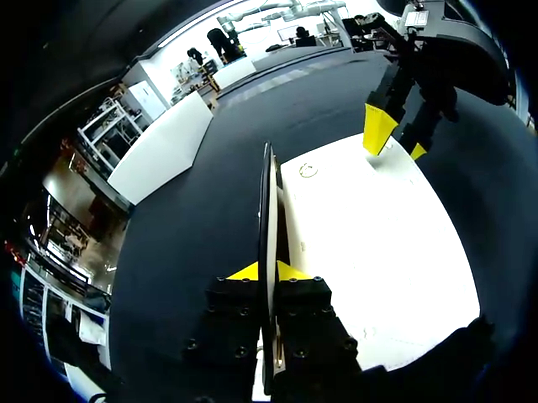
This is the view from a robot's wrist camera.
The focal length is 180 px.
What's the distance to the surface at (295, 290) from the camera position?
around 0.076 m
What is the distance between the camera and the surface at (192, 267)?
around 0.232 m
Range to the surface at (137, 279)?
around 0.268 m
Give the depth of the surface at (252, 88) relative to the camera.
around 0.741 m
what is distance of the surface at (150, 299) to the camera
around 0.225 m
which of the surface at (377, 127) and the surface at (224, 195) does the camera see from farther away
the surface at (224, 195)
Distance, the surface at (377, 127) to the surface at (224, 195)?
around 0.251 m
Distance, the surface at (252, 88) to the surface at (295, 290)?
around 0.890 m
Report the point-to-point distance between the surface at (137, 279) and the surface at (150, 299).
around 0.078 m
